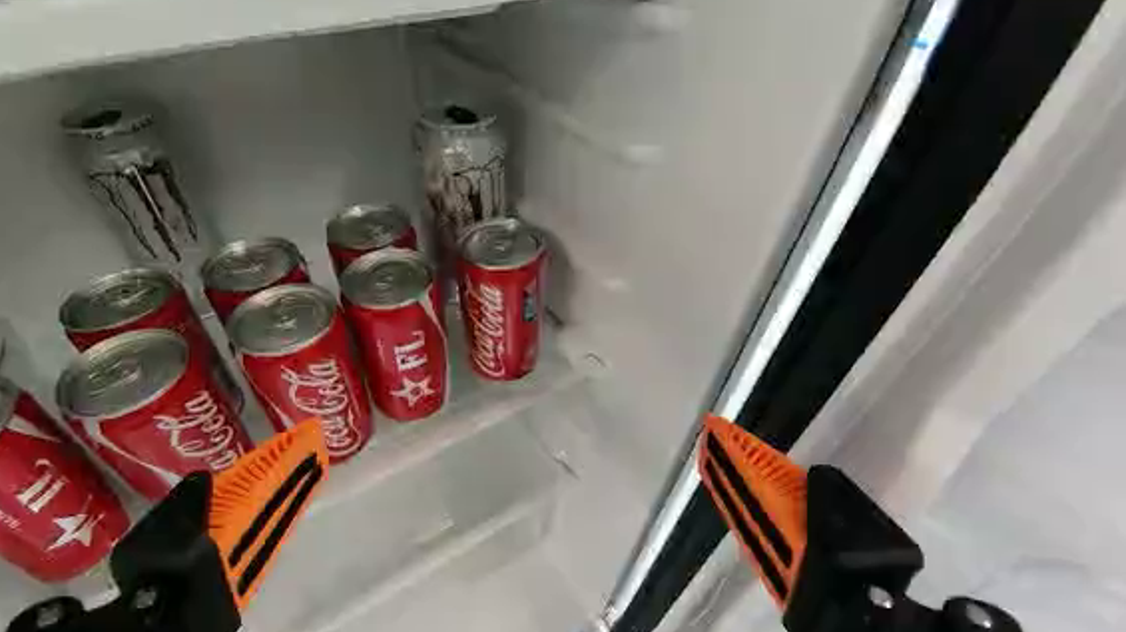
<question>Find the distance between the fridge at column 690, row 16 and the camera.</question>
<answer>About 19.8 cm.</answer>
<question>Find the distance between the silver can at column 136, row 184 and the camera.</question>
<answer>About 30.6 cm.</answer>
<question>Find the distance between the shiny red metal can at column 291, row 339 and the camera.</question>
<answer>About 22.8 cm.</answer>
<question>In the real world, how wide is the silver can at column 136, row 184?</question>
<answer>About 5.2 cm.</answer>
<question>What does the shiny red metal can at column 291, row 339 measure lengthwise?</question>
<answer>About 10.5 cm.</answer>
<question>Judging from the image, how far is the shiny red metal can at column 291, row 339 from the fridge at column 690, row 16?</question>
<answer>About 22.8 cm.</answer>
